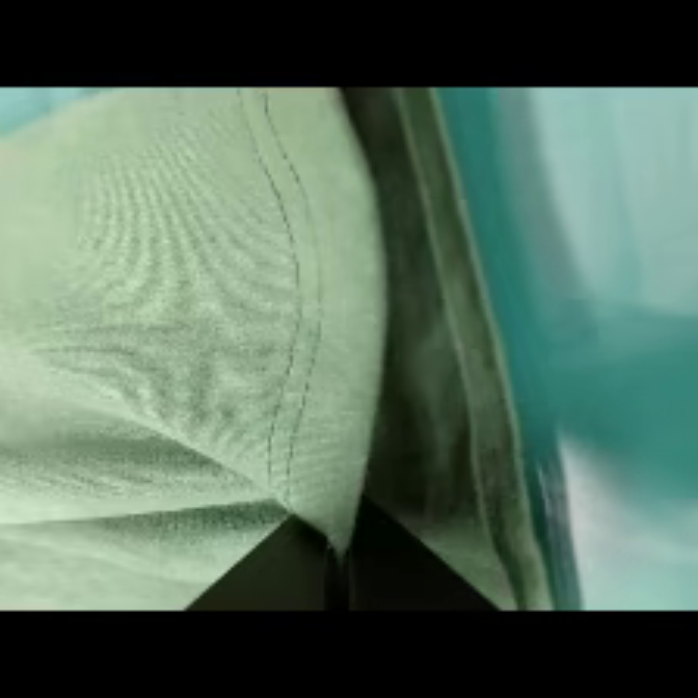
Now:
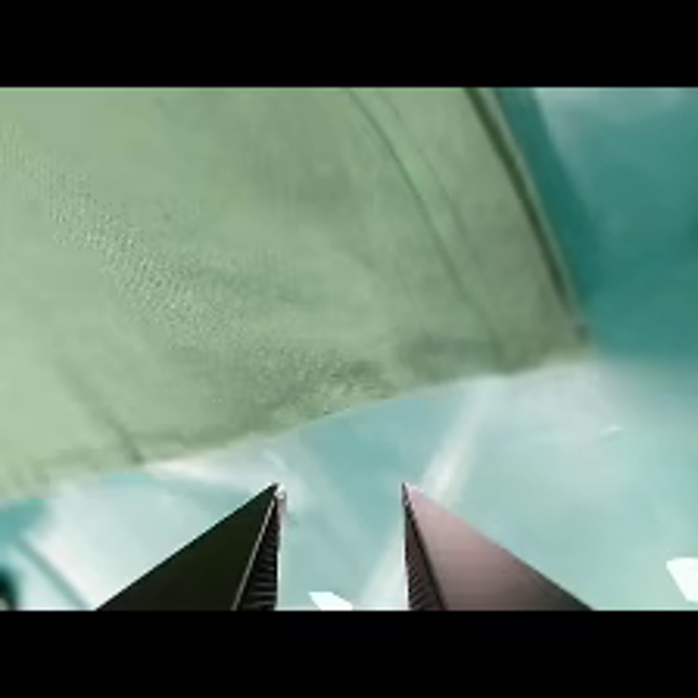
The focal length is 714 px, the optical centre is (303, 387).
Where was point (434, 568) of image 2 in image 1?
on the gripper
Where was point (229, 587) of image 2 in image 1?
on the gripper
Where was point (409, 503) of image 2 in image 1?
on the gripper
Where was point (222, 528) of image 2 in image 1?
on the gripper
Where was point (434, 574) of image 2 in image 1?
on the gripper
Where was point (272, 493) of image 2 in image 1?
on the gripper
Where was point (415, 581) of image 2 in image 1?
on the gripper
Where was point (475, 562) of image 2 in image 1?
on the gripper
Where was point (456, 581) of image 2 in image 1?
on the gripper
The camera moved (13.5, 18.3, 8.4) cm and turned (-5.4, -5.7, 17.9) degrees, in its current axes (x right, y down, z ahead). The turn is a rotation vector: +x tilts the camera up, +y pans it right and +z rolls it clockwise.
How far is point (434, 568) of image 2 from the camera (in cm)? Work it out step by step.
Same point in image 1: it moves with the camera, so can't triangulate
Depth by eye: about 12.9 cm
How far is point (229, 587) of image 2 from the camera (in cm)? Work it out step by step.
Same point in image 1: it moves with the camera, so can't triangulate
Depth by eye: about 12.0 cm
